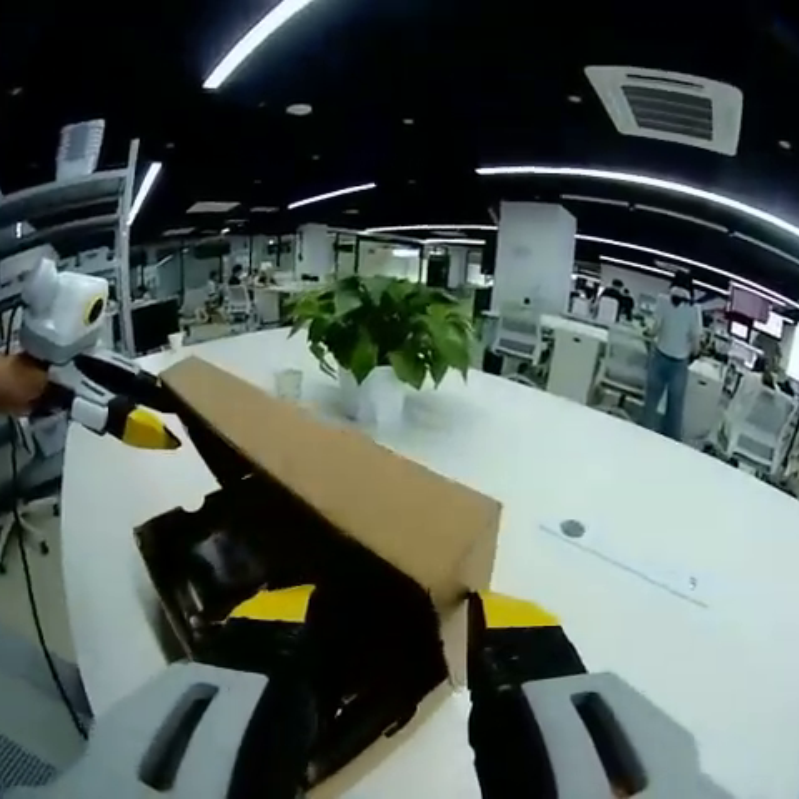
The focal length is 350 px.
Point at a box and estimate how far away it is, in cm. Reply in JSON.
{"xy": [200, 575], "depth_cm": 28.5}
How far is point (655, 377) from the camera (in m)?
2.19
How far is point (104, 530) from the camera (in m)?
0.36
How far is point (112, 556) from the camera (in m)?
0.33
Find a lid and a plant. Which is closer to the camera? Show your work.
Lid: at (342, 475), depth ≈ 13.4 cm
Plant: at (385, 333), depth ≈ 61.5 cm
Compare the depths: 13.4 < 61.5
Answer: lid
